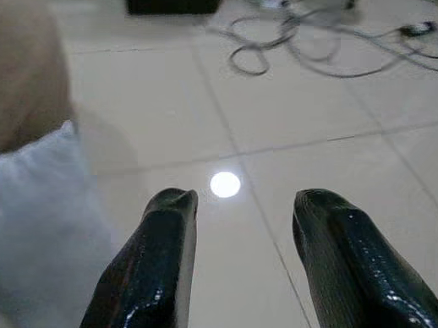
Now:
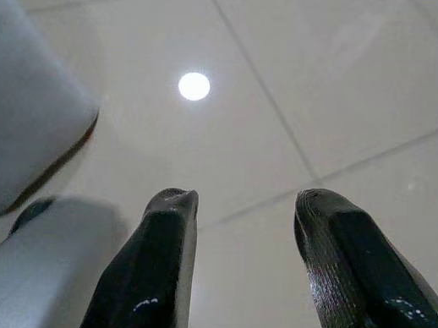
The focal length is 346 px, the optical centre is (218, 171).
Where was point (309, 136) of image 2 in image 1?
hidden
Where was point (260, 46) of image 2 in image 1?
[280, 219]
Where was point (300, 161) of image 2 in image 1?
out of view
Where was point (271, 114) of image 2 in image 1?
[285, 287]
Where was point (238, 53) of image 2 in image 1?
[260, 225]
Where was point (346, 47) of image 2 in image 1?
hidden
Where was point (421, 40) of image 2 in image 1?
[427, 218]
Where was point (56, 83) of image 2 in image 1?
hidden
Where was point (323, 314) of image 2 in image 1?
on the gripper
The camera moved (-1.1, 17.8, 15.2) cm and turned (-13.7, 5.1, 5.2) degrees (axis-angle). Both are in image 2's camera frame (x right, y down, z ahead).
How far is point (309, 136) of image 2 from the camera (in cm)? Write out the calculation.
Same point in image 1: hidden, so can't triangulate
Estimated depth ≈ 72.0 cm
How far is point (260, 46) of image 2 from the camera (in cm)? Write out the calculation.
Same point in image 1: (280, 219)
Lens distortion: small
Without the rotation = (280, 219) rotated by (13.7, -5.1, -5.2) degrees = (249, 131)
Disparity in y = 131 - 46 = 85 px
Pixels from centre = 131 - 171 = -40 px
Depth = (focal length · move down - pixels from centre · move ahead) / disparity = (346 · 17.8 - (-40) · 15.2) / 85 = (6158.8 - (-608)) / 85 = 6766.8 / 85 = 79.6 cm
